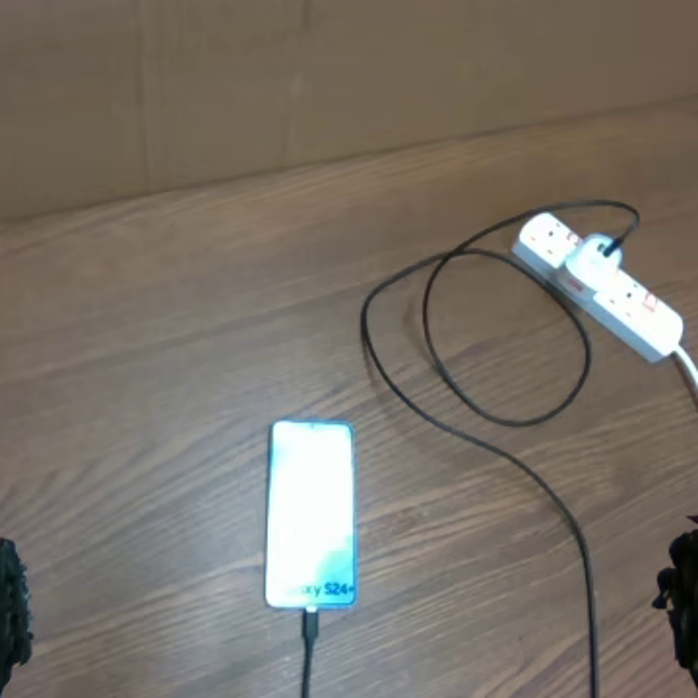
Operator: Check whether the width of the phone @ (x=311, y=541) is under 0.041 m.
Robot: No
